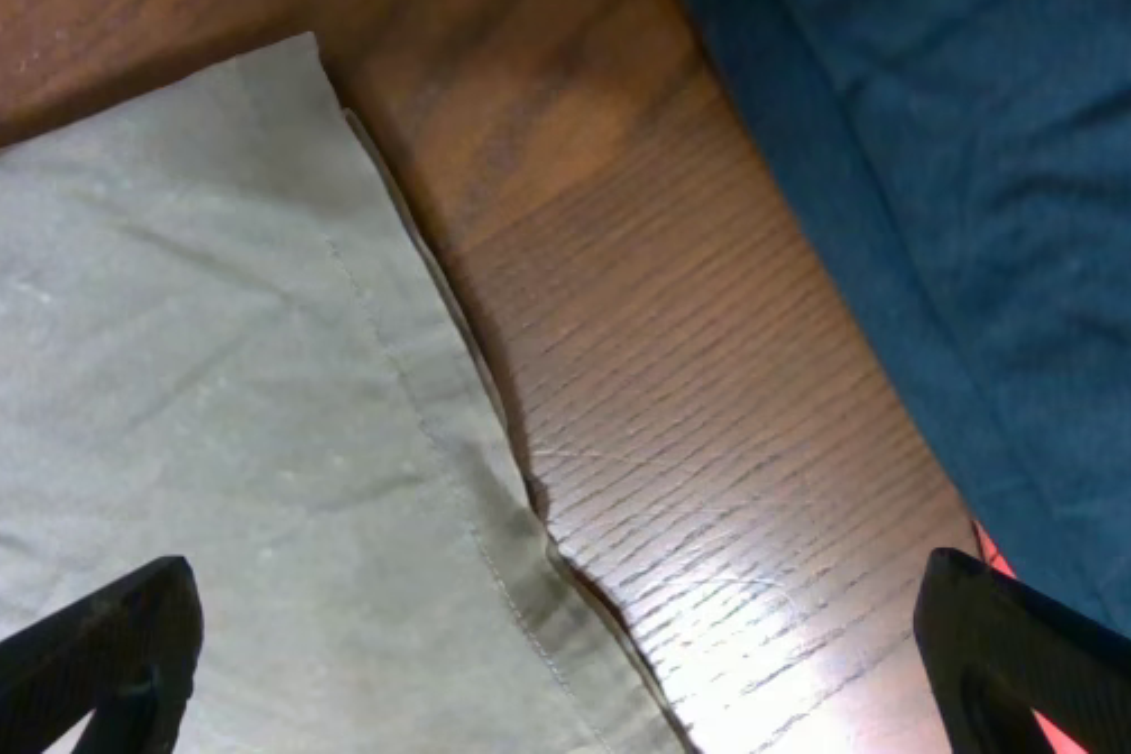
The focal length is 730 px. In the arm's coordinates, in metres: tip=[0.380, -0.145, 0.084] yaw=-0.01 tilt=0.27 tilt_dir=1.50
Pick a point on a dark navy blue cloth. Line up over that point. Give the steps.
Dark navy blue cloth: pixel (1004, 99)
Where the gripper would land: (548, 424)
Gap right in the picture ≈ 0.100 m
Gap up in the picture ≈ 0.078 m
Picture right, in the arm's axes = (cos(yaw), sin(yaw)) = (cos(-0.01), sin(-0.01)) = (1.000, -0.010)
Picture up, in the arm's axes = (-sin(yaw), cos(yaw)) = (0.010, 1.000)
Move = gap right × picture right + gap up × picture up = 0.100 × (1.000, -0.010) + 0.078 × (0.010, 1.000) = (0.101, 0.077) m
Target = tip + move = (0.380, -0.145) + (0.101, 0.077) = (0.481, -0.068) m
Distance to move = √(0.101² + 0.077²) = 0.127 m
Lined up to begin with (within 0.02 m)? 0.127 ≥ 0.02, so no
